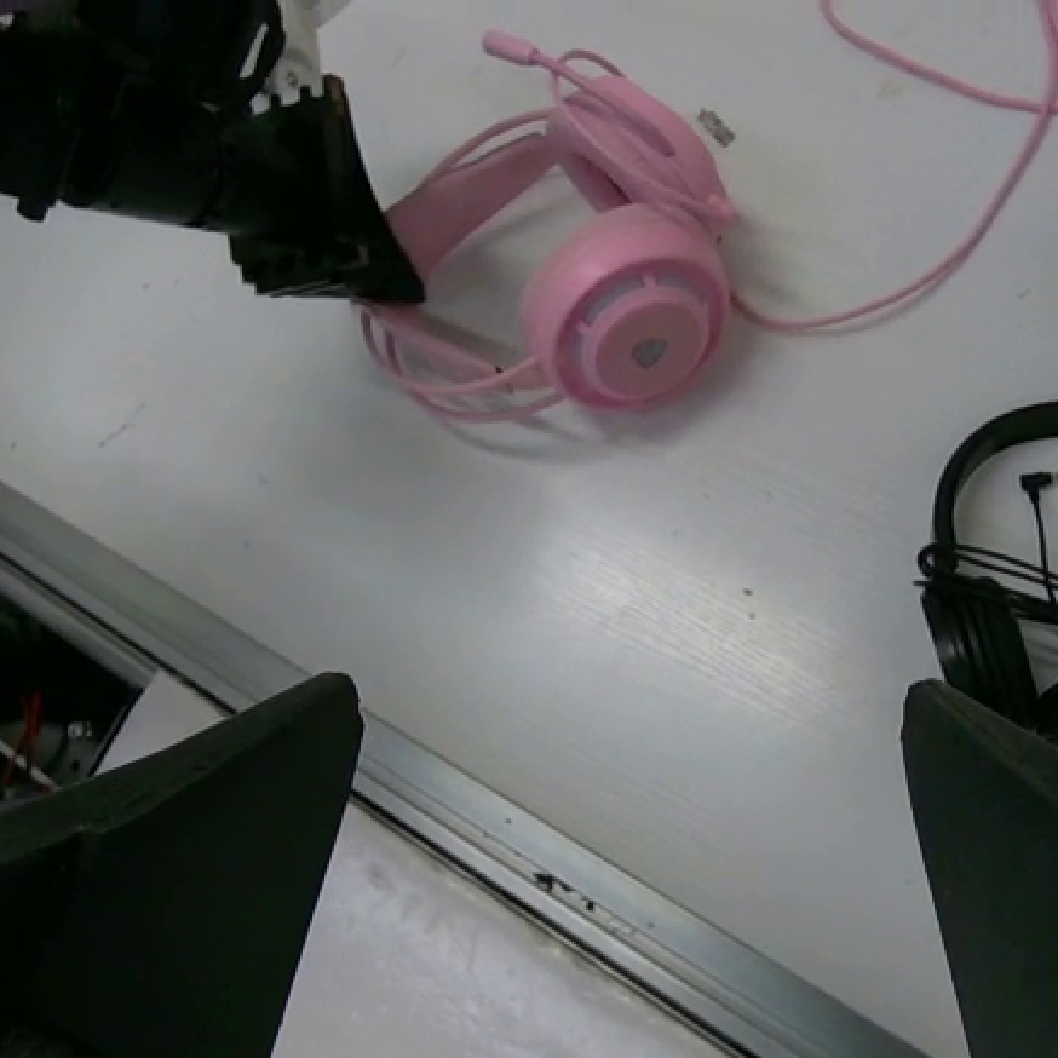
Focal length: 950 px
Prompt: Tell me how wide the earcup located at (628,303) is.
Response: I'd estimate 9.8 cm.

